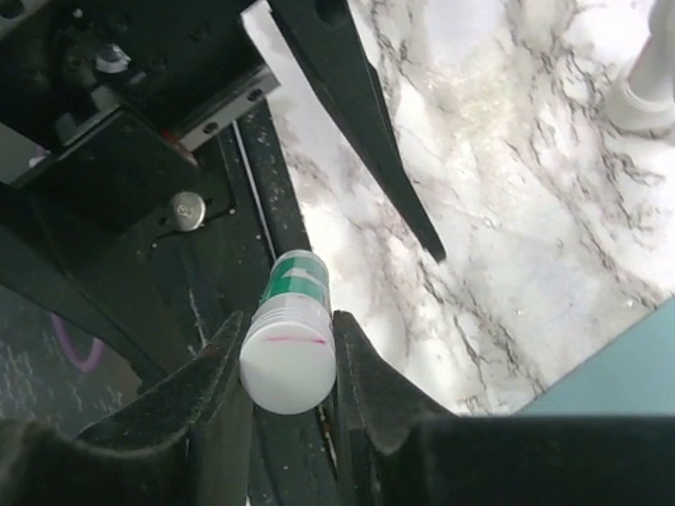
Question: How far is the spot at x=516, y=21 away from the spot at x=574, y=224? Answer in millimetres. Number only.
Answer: 137

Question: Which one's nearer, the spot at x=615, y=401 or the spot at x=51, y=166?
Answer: spot at x=51, y=166

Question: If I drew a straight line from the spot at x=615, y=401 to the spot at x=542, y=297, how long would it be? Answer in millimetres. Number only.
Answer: 71

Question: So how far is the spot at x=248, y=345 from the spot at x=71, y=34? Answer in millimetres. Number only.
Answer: 104

